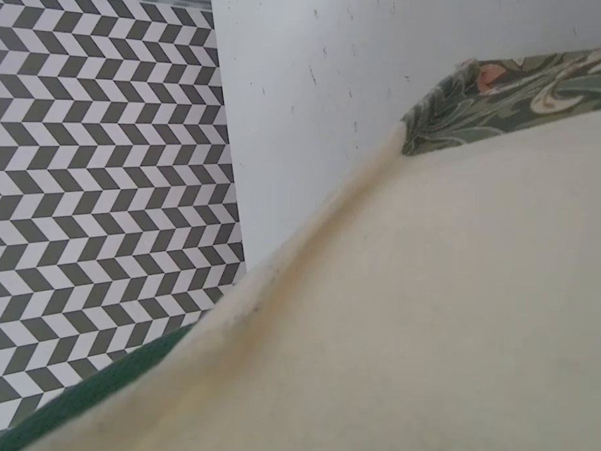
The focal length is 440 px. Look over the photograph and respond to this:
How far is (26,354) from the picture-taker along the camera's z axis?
0.466 m

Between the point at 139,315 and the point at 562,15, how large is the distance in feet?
1.630

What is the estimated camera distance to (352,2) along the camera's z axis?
30.6cm

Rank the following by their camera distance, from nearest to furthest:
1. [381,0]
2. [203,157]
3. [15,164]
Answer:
[381,0], [15,164], [203,157]

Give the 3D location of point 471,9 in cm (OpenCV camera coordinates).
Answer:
(8.4, -10.1, 22.9)

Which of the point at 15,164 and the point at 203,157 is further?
the point at 203,157

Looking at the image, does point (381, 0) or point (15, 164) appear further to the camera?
point (15, 164)

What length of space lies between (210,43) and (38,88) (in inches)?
8.90

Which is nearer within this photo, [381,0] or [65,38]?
[381,0]

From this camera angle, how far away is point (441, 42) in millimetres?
248

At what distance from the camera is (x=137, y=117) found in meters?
0.530

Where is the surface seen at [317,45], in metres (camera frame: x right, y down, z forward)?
(0.012, -0.132, 0.349)

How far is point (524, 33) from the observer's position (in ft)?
0.691

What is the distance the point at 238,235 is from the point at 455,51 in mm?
418

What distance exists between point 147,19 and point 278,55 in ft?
0.793

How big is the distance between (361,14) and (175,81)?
0.329m

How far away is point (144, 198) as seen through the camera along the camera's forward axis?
532mm

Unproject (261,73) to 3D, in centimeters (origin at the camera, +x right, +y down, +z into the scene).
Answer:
(-3.9, -13.7, 42.1)

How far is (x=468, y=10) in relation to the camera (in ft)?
0.759

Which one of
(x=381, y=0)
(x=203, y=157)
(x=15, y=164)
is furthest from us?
(x=203, y=157)

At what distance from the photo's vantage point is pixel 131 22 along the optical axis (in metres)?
0.524

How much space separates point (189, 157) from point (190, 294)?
16.9 centimetres

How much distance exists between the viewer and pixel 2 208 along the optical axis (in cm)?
44.5
